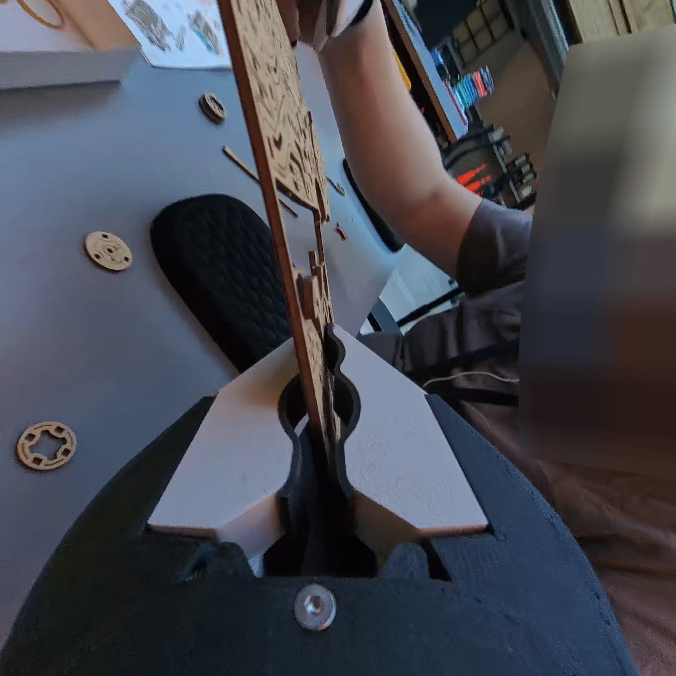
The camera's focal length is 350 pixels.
Operator: Is it the spot at pixel (x=152, y=100) or the grey table at (x=18, y=327) that's farther from the camera? Format: JSON
Robot: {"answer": "spot at pixel (x=152, y=100)"}
Operator: Is the spot at pixel (x=145, y=203) in front of the spot at pixel (x=389, y=508), as seen from the camera? Format: JSON
Robot: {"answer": false}
Operator: What's the camera's distance to the spot at pixel (x=100, y=419) in mm? A rough figure will do. Format: JSON
Robot: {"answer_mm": 177}
Operator: From the camera, how far is the spot at pixel (x=439, y=334) in mm? A rough figure will do. Format: JSON
Robot: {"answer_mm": 494}
Operator: Along the viewing direction, how far away is the spot at pixel (x=39, y=244) in mm? A rough figure will do. Format: JSON
Robot: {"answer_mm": 187}
